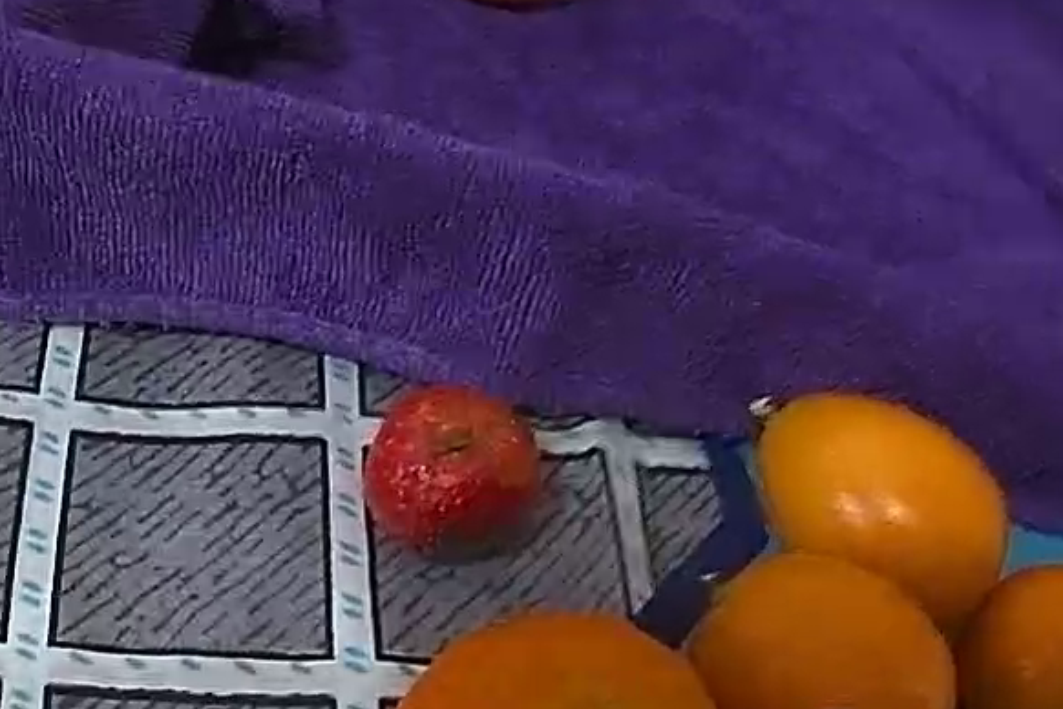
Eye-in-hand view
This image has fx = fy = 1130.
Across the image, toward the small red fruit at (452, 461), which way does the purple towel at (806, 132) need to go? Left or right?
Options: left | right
left
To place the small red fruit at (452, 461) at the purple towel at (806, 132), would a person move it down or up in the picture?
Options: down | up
up
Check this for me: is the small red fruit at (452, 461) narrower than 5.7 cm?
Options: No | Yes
Yes
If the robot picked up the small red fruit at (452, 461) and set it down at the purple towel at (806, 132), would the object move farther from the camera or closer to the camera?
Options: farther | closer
farther
